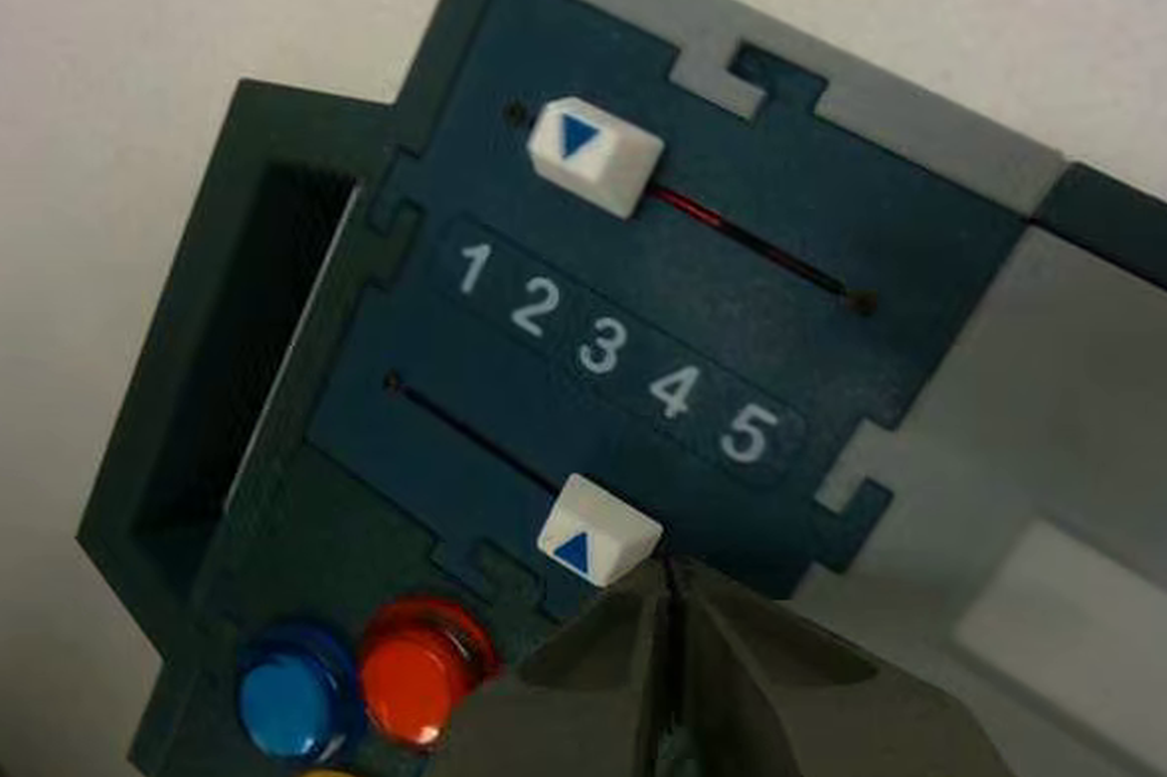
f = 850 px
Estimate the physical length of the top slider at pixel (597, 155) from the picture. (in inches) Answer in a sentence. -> The overall length of the top slider at pixel (597, 155) works out to 0.8 inches.
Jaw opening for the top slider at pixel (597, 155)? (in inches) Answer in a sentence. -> Width-wise, the top slider at pixel (597, 155) comes in at 0.5 inches.
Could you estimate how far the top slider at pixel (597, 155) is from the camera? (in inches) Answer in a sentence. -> The range from the camera to the top slider at pixel (597, 155) is 5.1 inches.
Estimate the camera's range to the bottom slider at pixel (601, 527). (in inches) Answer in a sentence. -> The estimated depth of the bottom slider at pixel (601, 527) from the camera is 5.6 inches.
